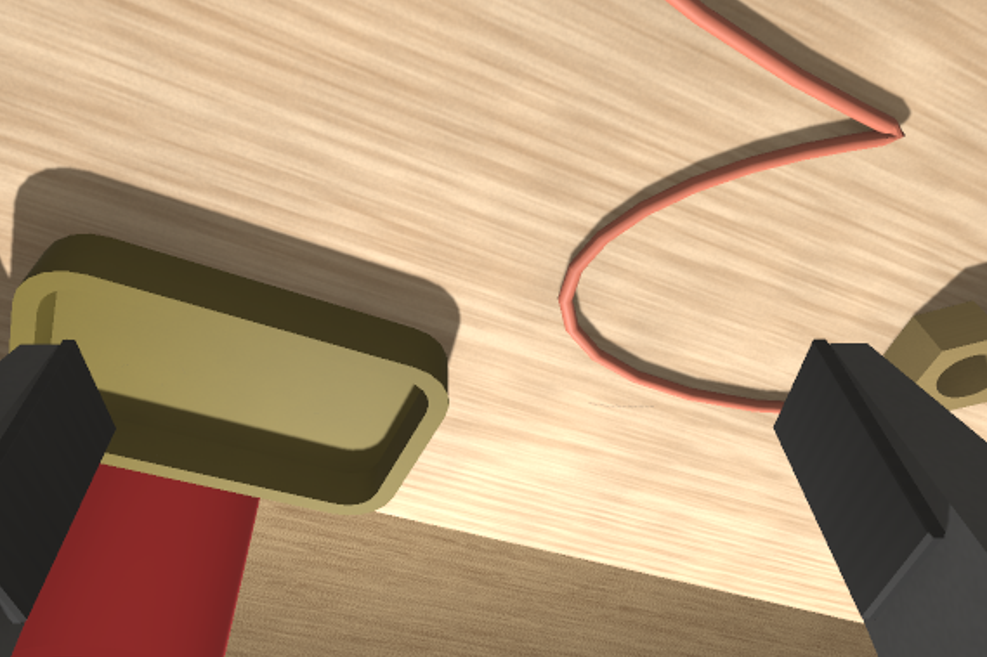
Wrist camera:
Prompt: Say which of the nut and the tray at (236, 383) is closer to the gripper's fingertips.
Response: The tray

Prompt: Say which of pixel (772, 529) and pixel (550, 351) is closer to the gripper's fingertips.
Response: Pixel (550, 351)

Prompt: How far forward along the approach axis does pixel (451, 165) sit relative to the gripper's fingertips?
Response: 75 mm

